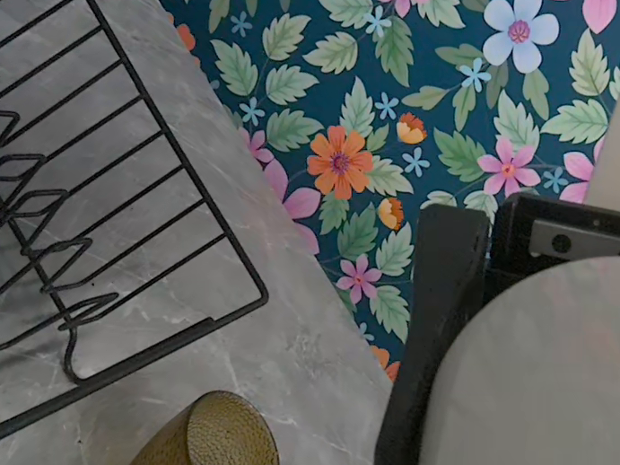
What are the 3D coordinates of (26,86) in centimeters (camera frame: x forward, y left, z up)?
(53.1, 21.4, 10.6)

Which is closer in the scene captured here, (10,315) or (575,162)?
(10,315)

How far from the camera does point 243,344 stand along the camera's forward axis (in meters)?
0.564

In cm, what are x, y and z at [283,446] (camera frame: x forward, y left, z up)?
(52.9, 1.9, -17.3)

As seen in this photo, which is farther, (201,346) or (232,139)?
(232,139)

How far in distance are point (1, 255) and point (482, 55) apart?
519 mm

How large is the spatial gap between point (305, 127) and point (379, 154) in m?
0.104

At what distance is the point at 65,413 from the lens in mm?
402

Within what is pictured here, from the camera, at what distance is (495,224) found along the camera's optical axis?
7.36 inches

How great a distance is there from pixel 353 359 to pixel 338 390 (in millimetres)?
62

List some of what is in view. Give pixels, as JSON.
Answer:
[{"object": "dish rack", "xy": [145, 112]}]

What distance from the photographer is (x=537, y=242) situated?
0.585ft

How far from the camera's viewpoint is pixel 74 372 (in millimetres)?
423

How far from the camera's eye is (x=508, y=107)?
0.689 metres

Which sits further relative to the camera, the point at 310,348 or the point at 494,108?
the point at 494,108

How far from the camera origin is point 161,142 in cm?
63.0

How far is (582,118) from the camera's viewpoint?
0.655 metres

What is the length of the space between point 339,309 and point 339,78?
271 mm
